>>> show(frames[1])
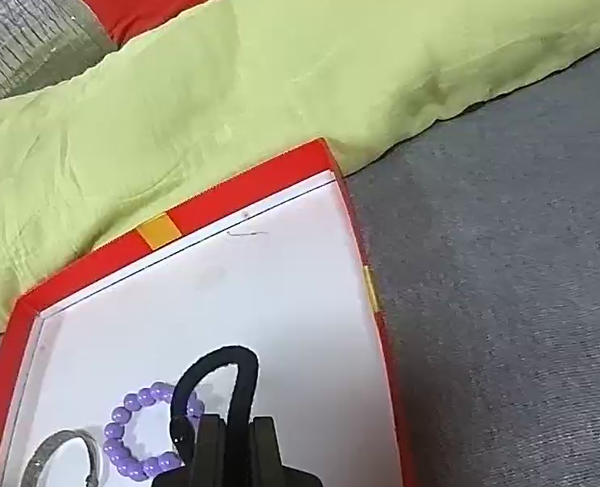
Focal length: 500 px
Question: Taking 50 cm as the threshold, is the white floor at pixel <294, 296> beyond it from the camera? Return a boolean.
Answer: false

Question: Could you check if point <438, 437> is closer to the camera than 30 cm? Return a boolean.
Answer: true

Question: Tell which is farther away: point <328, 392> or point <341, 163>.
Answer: point <341, 163>

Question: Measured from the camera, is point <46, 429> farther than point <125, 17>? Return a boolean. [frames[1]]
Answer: false

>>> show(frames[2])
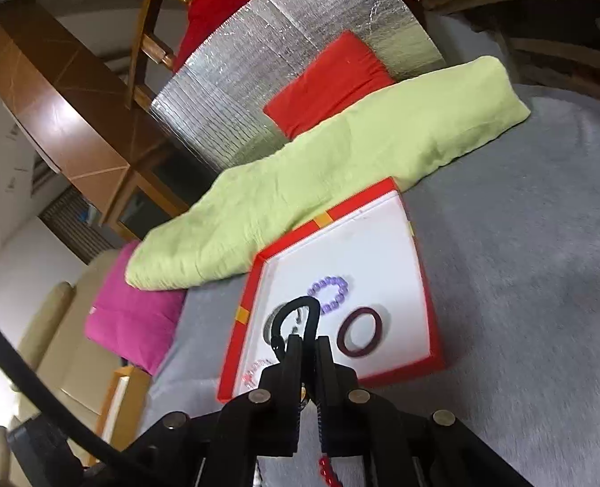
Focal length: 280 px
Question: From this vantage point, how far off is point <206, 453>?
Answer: 6.0 cm

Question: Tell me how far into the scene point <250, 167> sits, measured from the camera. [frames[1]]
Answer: 30.3 cm

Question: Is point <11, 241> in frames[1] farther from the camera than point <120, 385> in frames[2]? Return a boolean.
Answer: false

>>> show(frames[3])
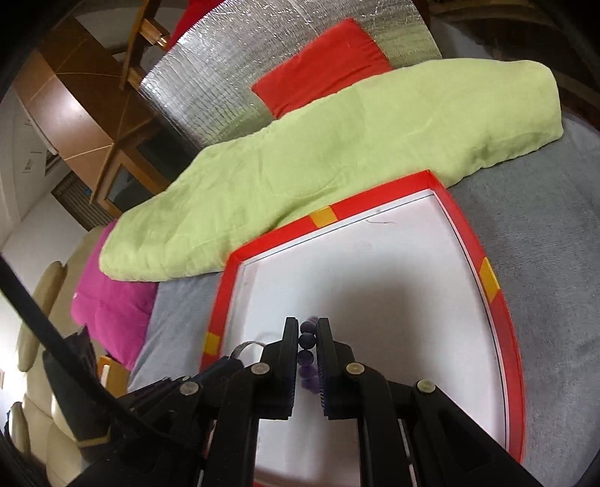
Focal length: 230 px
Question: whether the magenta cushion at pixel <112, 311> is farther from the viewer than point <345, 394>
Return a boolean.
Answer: true

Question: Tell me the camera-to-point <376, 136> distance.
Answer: 22.2 cm

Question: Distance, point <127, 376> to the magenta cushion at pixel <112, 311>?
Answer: 16.3 cm

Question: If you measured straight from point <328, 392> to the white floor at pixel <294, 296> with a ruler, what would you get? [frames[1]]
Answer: 6.1 cm

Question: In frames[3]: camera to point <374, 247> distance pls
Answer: 20.4 cm

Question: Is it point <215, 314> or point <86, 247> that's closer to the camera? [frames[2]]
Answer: point <215, 314>

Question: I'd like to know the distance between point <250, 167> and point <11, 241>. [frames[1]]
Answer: 18.8 cm

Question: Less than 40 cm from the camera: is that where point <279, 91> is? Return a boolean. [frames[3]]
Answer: false

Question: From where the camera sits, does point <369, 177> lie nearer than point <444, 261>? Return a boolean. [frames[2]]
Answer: false

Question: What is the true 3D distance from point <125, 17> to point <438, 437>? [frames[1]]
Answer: 78.2 cm

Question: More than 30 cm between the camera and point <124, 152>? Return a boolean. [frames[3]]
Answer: true

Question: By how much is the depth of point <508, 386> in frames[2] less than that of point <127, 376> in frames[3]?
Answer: 25.9 cm

